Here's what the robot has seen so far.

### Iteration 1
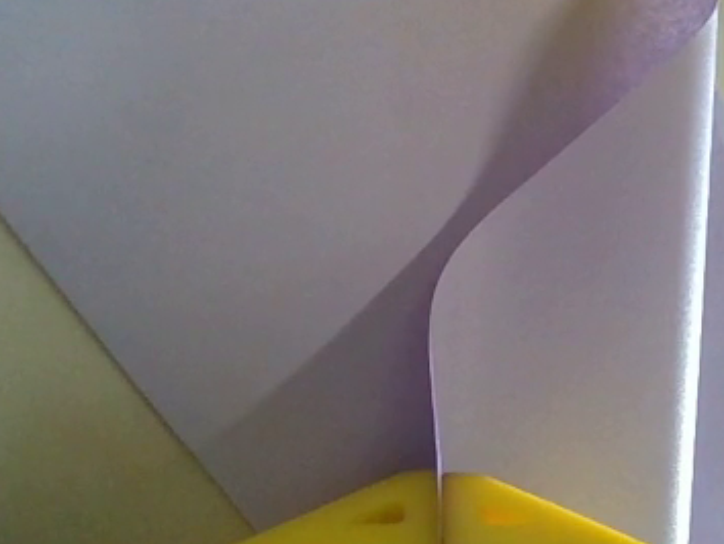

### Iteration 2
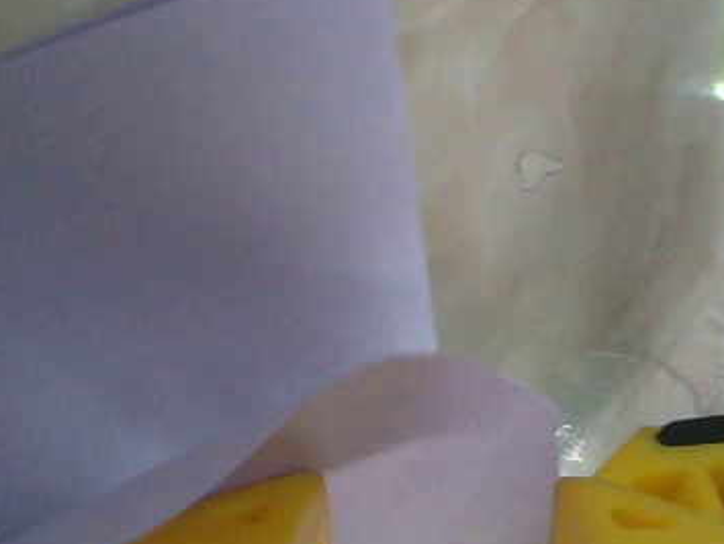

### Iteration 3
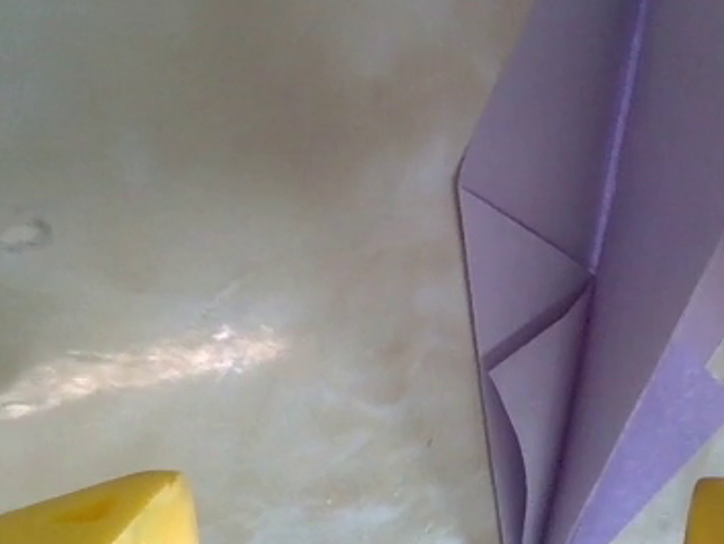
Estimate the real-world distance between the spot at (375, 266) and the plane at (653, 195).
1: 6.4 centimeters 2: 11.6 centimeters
1
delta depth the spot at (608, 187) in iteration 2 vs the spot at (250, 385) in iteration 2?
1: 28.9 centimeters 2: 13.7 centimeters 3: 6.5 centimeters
3
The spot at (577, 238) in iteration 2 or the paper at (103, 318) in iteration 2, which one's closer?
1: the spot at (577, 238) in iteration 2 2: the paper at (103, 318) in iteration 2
2
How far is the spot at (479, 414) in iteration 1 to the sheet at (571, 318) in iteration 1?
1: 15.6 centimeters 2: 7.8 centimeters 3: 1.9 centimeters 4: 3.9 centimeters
3
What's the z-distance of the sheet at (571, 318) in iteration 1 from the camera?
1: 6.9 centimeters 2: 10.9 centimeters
2
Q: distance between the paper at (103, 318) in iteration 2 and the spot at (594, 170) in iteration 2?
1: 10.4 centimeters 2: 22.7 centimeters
1
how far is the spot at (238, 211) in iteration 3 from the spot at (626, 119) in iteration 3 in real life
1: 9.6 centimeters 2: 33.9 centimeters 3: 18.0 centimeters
1
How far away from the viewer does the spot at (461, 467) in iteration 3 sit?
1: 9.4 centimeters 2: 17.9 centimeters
2
